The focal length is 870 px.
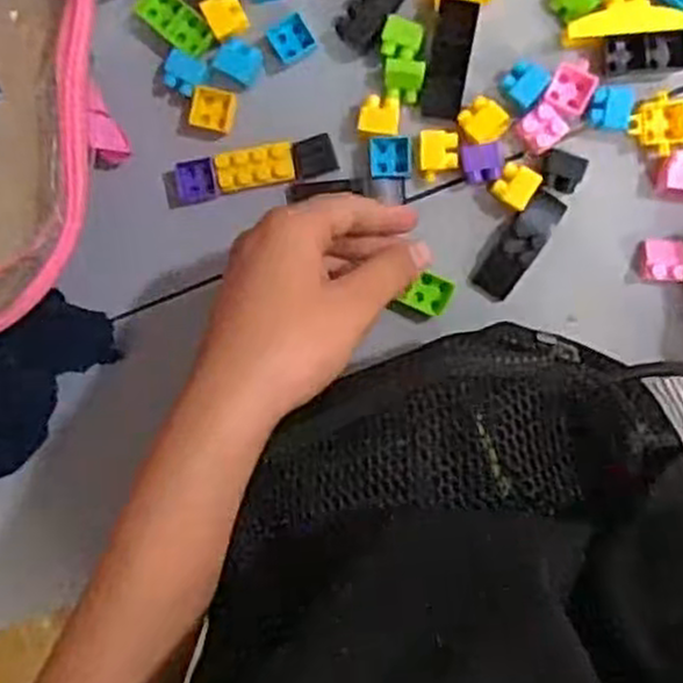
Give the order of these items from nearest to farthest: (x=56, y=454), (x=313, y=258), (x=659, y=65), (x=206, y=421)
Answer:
(x=206, y=421)
(x=313, y=258)
(x=659, y=65)
(x=56, y=454)

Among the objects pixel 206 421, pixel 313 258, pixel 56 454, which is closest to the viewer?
pixel 206 421

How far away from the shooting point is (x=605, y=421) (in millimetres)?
304

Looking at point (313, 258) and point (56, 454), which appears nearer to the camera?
point (313, 258)

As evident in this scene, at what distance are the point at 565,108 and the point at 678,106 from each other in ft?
0.183

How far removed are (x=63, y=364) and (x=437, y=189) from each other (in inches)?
8.58

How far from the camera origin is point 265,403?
0.300m

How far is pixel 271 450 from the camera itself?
1.045 feet

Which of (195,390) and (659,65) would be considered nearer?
(195,390)

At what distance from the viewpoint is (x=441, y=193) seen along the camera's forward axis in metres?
0.447

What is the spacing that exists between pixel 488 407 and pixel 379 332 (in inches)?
5.13

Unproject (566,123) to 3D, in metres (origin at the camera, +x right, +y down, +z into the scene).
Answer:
(0.112, -0.109, 0.426)

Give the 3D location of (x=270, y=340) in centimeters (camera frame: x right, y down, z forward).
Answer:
(-2.5, 0.0, 30.1)

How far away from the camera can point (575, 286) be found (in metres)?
0.450

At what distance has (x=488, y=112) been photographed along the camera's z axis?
0.422 m

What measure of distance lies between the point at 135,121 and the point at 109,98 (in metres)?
0.018

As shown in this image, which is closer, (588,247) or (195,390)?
(195,390)

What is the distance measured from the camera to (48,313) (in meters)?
0.456

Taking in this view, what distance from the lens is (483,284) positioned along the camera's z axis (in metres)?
0.449

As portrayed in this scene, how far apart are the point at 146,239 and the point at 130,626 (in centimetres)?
24.1

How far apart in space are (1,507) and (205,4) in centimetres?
29.5

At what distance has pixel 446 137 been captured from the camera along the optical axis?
0.429 m

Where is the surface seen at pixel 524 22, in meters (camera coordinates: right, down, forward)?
(0.093, -0.162, 0.431)
